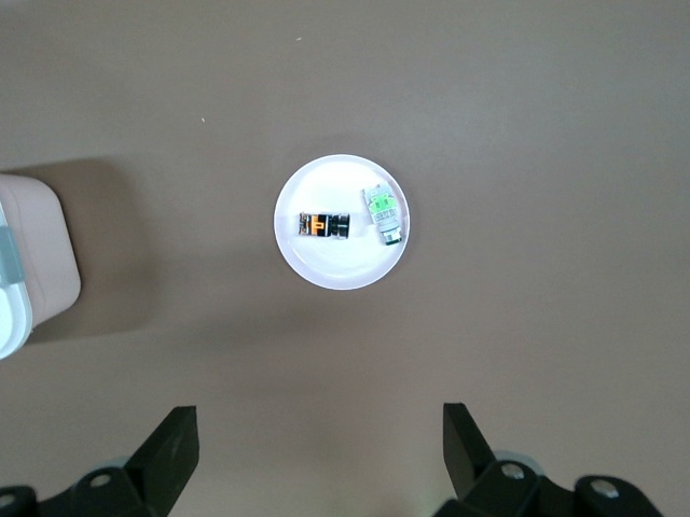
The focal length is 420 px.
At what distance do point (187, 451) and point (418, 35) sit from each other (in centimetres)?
55.0

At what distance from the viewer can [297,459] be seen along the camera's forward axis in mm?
655

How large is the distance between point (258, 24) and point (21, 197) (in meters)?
0.364

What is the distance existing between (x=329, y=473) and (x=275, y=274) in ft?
1.087

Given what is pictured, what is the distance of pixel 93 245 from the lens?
23.81 inches

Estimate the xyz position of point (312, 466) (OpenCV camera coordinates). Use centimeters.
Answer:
(-5.6, 32.7, 65.6)

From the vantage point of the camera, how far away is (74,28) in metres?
0.551

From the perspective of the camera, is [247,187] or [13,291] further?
[247,187]

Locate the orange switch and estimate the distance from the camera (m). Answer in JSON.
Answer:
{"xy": [323, 226], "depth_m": 0.549}

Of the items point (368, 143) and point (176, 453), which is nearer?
point (176, 453)

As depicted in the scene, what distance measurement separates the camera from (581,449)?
0.630m

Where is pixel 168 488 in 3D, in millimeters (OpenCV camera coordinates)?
(-54, 69, 126)

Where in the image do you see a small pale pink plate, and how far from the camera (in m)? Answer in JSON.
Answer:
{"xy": [340, 271], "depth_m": 0.590}

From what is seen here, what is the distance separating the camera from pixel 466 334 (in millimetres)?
605

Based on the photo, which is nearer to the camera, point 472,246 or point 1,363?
point 472,246

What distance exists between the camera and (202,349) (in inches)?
24.71

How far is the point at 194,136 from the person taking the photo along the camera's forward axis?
1.871 ft

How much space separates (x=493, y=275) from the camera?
1.925 feet

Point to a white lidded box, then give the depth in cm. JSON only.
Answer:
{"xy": [33, 259], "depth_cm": 50.0}

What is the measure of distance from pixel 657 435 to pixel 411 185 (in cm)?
52.8
